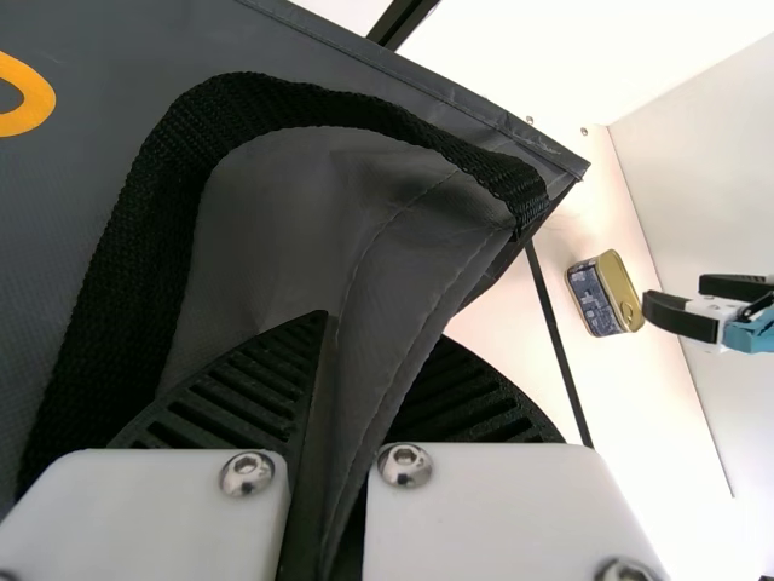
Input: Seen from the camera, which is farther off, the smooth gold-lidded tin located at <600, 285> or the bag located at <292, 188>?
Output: The smooth gold-lidded tin.
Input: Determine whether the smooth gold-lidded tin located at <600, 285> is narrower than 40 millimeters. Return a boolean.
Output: False
